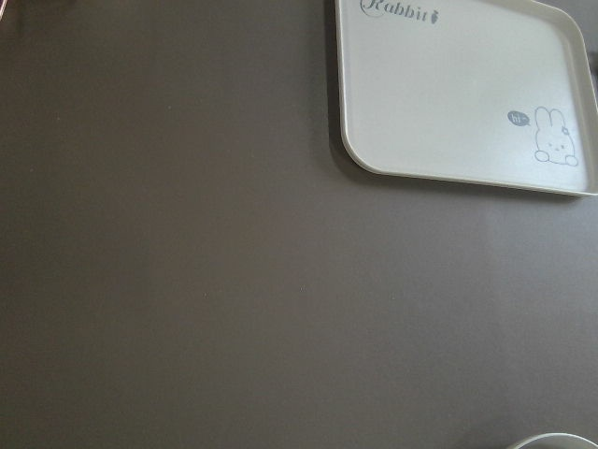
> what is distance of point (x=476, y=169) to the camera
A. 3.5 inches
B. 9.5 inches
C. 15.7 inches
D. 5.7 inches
C
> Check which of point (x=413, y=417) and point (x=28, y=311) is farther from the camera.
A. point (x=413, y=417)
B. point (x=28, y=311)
A
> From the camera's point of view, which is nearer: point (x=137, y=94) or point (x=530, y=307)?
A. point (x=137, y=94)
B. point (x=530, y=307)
A
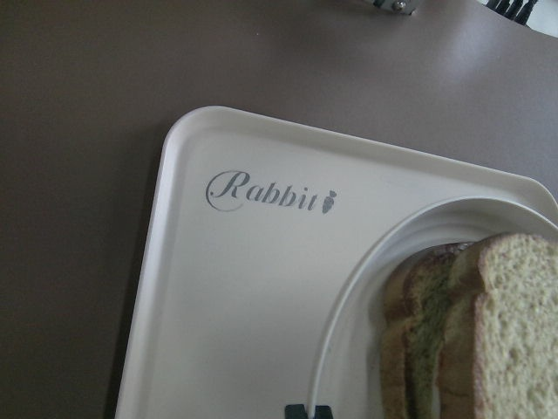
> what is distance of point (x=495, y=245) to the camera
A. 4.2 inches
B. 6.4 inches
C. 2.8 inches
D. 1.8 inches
B
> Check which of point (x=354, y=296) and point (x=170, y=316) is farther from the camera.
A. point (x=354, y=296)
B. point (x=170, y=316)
B
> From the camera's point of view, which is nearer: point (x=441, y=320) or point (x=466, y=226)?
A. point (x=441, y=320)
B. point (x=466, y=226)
A
